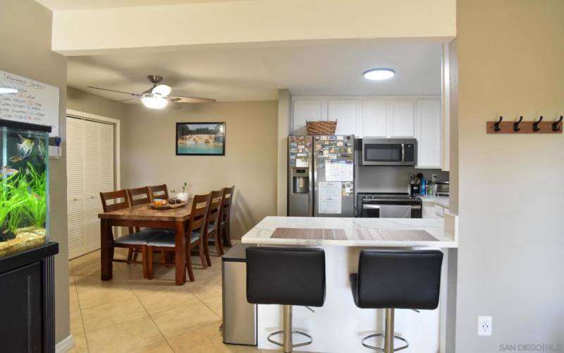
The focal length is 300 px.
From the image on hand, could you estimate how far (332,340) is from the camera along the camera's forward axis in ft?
6.73

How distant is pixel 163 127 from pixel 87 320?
3.17m

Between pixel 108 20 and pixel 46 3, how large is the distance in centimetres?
37

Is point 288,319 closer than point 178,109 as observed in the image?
Yes

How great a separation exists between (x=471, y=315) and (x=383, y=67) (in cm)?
235

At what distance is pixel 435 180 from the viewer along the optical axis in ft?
14.4

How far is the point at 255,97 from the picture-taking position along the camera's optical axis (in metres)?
4.57

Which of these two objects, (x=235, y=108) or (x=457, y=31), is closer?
(x=457, y=31)

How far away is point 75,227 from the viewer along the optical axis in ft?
13.5

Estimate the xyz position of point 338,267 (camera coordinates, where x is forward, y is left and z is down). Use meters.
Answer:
(2.03, -0.38, 0.61)

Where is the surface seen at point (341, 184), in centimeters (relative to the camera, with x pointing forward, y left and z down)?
(375, -74, 10)

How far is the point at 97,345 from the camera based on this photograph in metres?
2.18

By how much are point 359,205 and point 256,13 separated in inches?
108

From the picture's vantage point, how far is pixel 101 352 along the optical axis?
210cm

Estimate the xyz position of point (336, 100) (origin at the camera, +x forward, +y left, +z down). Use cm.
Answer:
(418, -76, -105)

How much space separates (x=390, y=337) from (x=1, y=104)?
2.57 m

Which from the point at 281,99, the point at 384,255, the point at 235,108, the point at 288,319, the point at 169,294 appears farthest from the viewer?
the point at 235,108

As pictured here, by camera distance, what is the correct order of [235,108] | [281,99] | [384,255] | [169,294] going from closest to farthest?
1. [384,255]
2. [169,294]
3. [281,99]
4. [235,108]

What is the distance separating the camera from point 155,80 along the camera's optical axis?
3533 mm

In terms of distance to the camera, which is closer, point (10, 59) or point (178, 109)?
point (10, 59)

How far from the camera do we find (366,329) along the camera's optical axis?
2035 mm

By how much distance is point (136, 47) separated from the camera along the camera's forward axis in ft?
6.45

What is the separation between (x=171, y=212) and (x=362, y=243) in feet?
7.56
